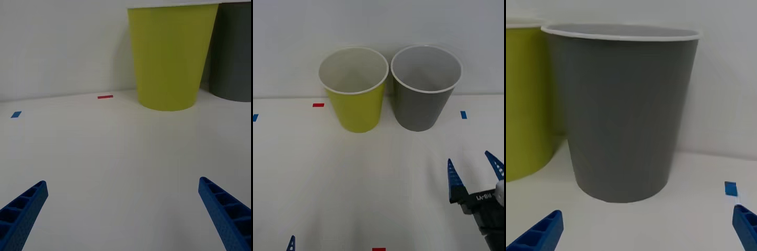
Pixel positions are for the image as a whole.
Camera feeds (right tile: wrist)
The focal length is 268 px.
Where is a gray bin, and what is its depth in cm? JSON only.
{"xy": [625, 113], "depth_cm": 31.7}
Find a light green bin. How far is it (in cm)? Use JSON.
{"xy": [513, 105], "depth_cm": 36.9}
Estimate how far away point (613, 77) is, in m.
0.290
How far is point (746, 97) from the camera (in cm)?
46.8
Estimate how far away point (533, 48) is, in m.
0.357
